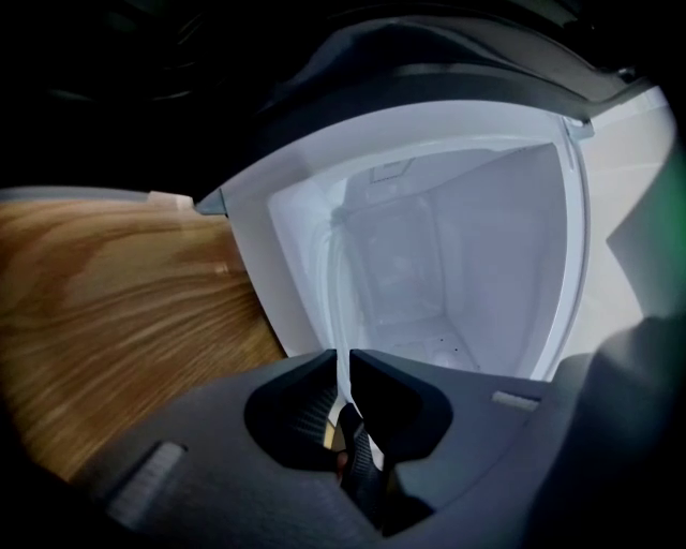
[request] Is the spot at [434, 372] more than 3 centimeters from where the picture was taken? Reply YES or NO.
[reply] YES
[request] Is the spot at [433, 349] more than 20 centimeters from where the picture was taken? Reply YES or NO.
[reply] YES
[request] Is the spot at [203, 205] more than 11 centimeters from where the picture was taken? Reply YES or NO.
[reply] NO
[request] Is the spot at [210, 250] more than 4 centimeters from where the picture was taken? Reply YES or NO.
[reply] YES
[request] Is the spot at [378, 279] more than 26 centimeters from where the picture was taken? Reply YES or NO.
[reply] YES
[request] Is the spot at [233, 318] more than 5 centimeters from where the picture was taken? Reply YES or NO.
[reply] YES
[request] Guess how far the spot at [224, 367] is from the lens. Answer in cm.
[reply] 7.2 centimeters
